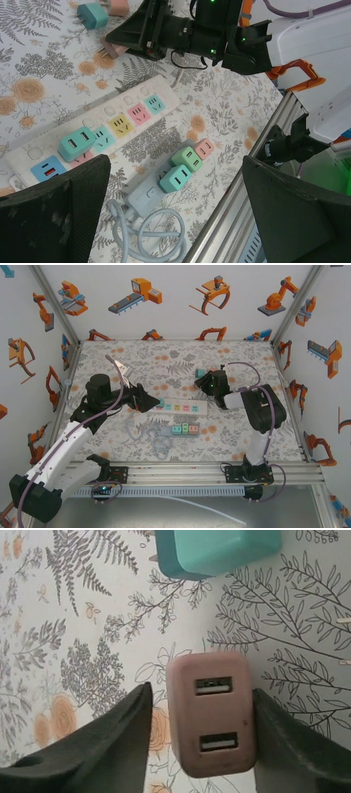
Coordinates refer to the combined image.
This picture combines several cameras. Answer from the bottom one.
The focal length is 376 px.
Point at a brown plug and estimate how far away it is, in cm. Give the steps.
Pixel: (212, 725)
Opposite edges: (206, 653), (217, 775)
Apparent span = √((217 − 206)² + (775 − 653)²) = 122 px
Physical span ≈ 4.0 cm
Depth = focal length × physical span / apparent span = 376 × 4.0 / 122 = 12.3 cm
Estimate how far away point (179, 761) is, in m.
0.123
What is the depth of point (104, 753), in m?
0.083
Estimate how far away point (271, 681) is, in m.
0.152
